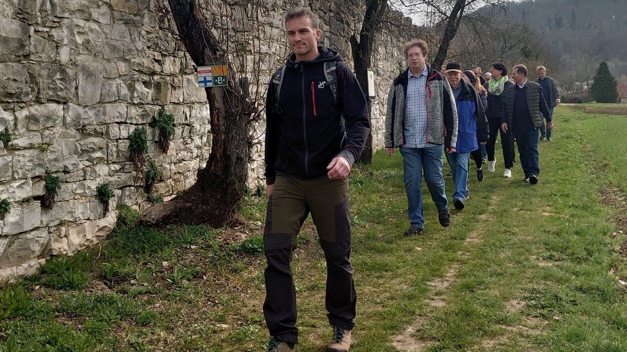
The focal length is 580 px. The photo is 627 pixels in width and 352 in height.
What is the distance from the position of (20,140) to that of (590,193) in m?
7.88

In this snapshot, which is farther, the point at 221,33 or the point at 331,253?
the point at 221,33

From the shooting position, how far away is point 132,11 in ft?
20.3

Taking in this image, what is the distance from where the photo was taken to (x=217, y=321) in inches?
177

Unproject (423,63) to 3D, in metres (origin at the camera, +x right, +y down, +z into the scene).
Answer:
(1.30, -1.33, 6.84)

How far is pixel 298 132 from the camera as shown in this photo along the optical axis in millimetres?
3720

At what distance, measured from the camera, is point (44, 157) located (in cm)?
511

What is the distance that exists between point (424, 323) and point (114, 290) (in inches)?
99.9

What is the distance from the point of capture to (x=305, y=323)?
4.44 metres

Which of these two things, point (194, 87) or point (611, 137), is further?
point (611, 137)

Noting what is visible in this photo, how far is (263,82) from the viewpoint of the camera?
9260mm

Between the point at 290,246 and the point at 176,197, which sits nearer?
the point at 290,246

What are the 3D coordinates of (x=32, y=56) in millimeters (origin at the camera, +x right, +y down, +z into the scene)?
(-2436, -1032, 4960)

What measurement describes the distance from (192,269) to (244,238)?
43.8 inches

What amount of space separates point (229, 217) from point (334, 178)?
326 cm

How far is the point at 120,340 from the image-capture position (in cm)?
405

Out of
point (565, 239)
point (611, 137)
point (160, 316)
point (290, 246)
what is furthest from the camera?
point (611, 137)

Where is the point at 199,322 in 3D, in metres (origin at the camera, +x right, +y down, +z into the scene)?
(-0.86, 1.11, 4.46)

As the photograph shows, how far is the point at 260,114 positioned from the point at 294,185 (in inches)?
151

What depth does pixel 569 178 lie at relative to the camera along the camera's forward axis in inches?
413

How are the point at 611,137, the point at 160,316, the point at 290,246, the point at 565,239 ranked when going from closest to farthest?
the point at 290,246
the point at 160,316
the point at 565,239
the point at 611,137

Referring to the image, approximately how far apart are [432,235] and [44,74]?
4516mm

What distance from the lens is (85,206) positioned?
5.64 meters
